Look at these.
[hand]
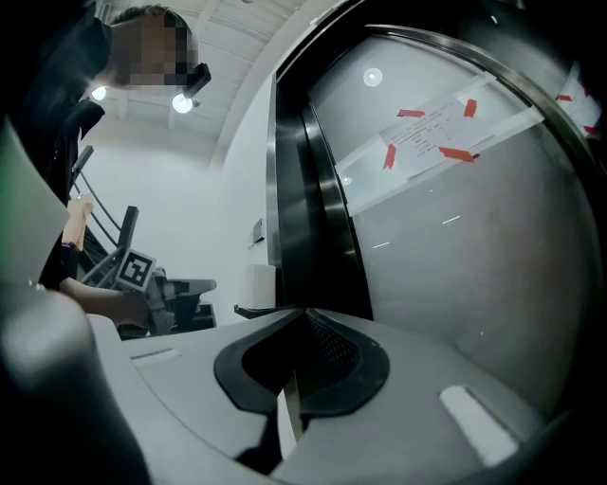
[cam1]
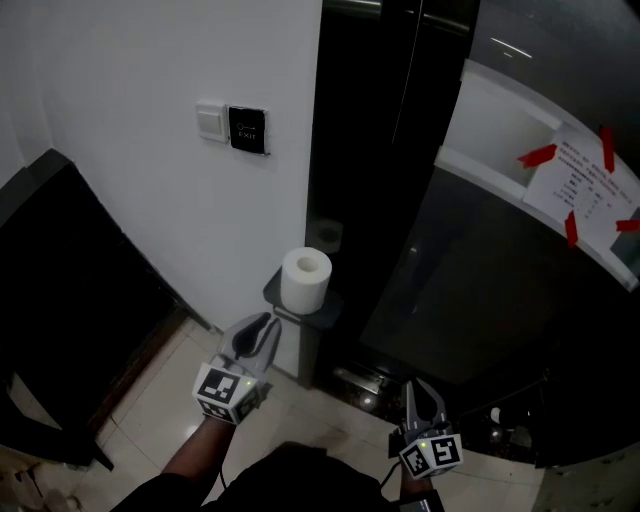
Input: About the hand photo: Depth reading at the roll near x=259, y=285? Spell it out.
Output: Thirty-one centimetres.
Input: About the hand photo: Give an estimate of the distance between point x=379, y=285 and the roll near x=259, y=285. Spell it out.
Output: Thirty-three centimetres.
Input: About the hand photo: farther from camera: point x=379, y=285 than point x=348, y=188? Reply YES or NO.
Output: NO.
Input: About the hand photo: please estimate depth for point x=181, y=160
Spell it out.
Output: Two hundred ninety-five centimetres.
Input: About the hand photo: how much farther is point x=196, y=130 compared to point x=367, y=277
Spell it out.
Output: Two hundred ninety-five centimetres.
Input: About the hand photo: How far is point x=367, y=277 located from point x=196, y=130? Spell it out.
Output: Six hundred four centimetres.
